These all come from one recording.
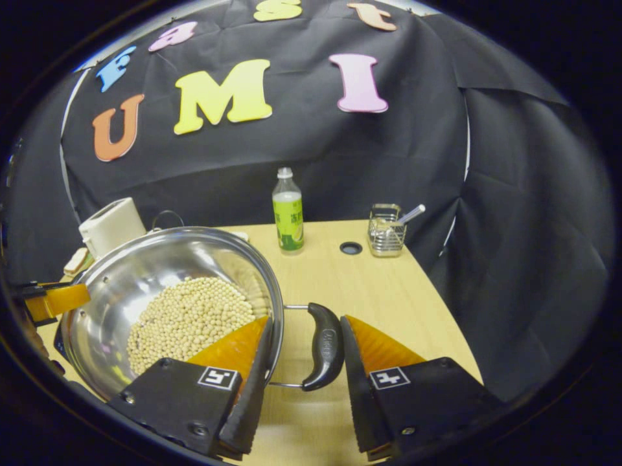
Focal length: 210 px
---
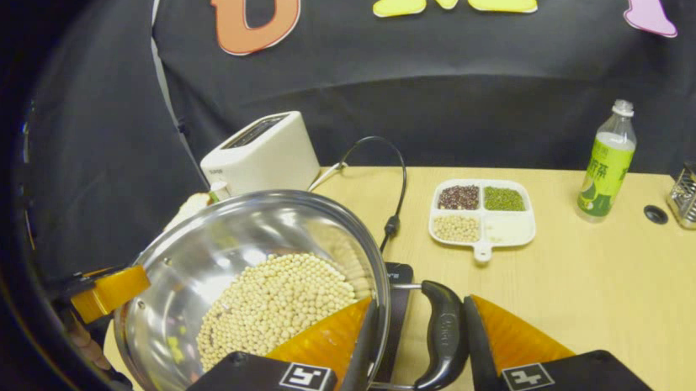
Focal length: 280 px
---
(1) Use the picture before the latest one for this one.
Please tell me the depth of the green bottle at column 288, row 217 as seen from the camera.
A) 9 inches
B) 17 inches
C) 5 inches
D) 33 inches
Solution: B
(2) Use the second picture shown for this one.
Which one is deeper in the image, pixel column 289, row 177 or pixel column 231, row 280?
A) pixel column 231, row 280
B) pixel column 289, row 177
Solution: B
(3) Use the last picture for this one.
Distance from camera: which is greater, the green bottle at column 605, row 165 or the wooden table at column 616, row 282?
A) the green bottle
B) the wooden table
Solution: A
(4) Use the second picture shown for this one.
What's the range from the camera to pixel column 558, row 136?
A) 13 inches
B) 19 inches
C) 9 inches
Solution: B
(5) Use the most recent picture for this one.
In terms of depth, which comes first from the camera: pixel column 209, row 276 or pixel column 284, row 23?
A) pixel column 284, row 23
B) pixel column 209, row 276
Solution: B
